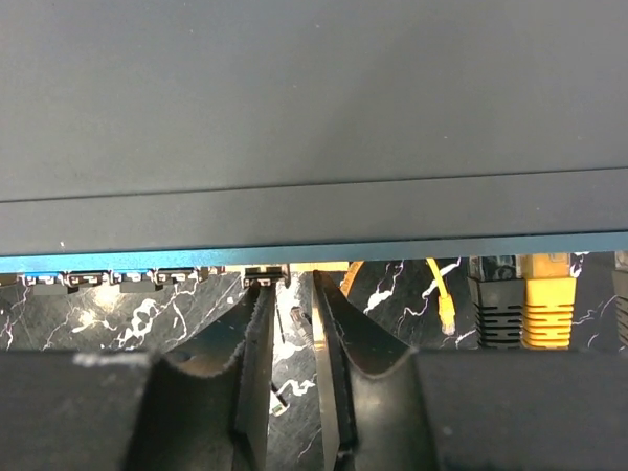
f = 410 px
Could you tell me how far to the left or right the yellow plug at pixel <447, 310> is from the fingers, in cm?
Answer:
right by 15
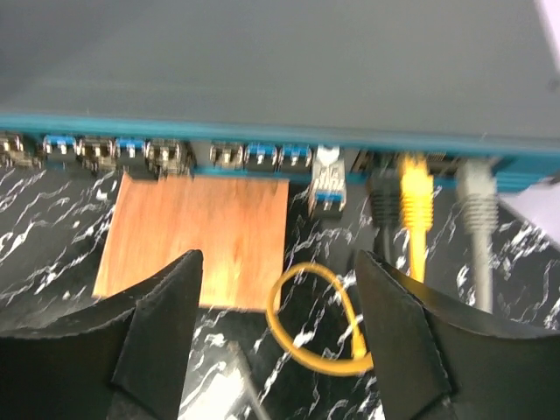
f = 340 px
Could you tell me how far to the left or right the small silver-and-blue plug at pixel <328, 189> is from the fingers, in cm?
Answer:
right by 2
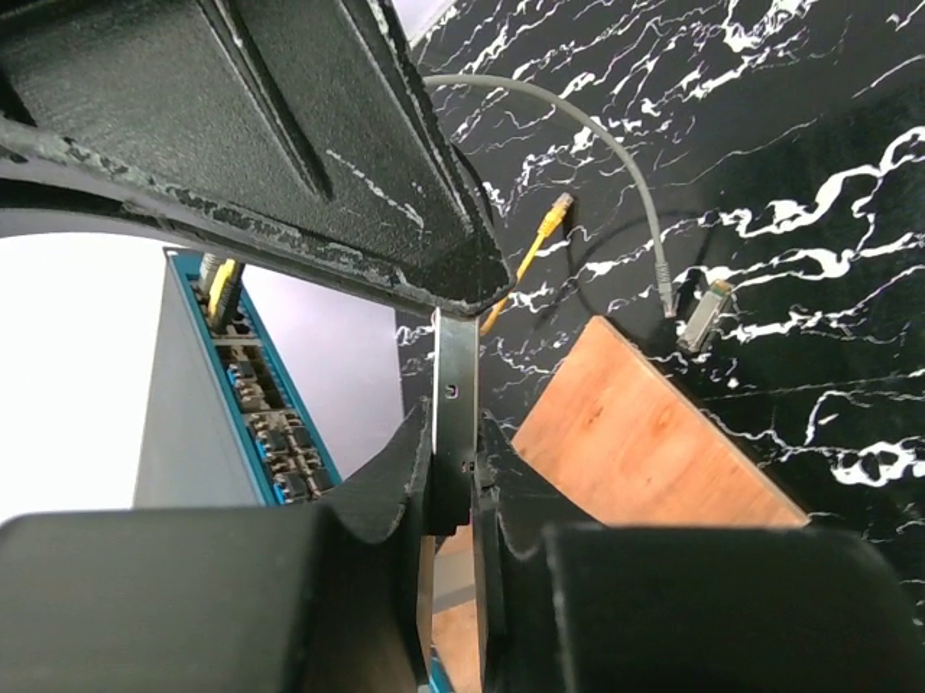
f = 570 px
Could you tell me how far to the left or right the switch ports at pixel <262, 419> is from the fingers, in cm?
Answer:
left by 10
